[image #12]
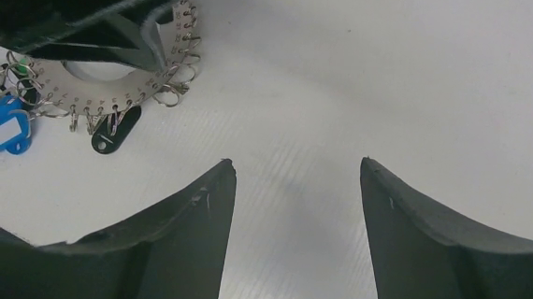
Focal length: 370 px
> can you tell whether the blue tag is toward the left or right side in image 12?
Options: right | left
left
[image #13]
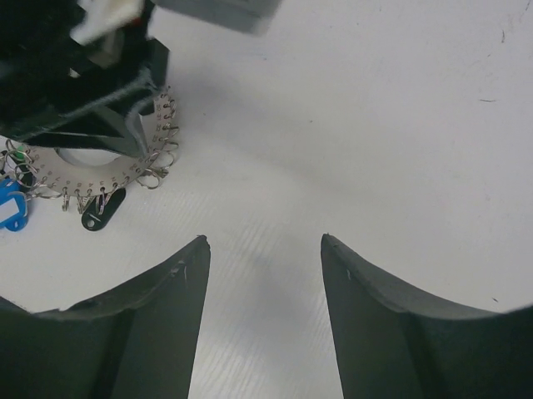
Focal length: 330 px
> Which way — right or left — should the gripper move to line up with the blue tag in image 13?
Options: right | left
left
